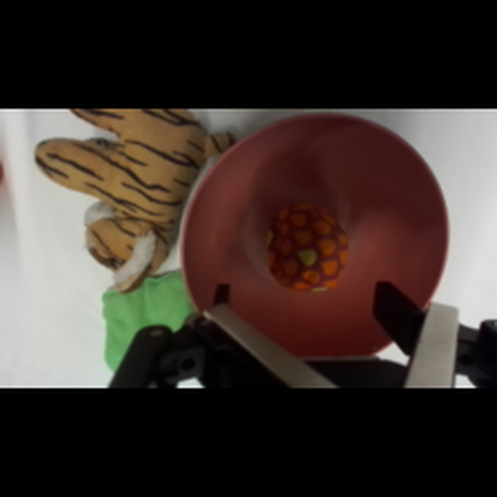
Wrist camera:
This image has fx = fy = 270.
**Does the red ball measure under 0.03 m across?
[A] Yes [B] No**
B

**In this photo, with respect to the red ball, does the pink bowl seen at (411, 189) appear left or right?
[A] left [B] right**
B

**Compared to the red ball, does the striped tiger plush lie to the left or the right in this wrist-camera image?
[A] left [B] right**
A

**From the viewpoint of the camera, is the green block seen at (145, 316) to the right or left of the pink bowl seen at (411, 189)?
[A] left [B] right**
A

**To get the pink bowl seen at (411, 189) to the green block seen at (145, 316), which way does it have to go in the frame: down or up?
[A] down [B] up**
A

